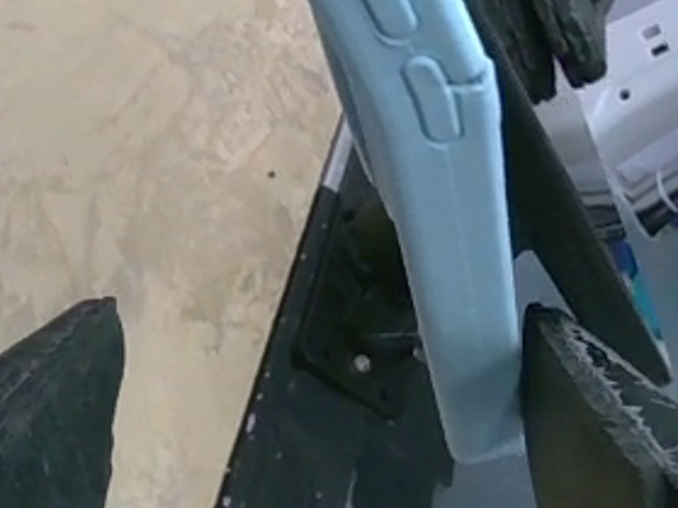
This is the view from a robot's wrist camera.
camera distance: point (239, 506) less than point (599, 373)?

No

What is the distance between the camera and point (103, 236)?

Maybe 0.50 meters.

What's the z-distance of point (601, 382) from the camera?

Point (601, 382) sits about 0.11 meters away.

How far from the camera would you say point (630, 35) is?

Roughly 0.49 meters.

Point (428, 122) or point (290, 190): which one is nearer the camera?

Point (428, 122) is in front.

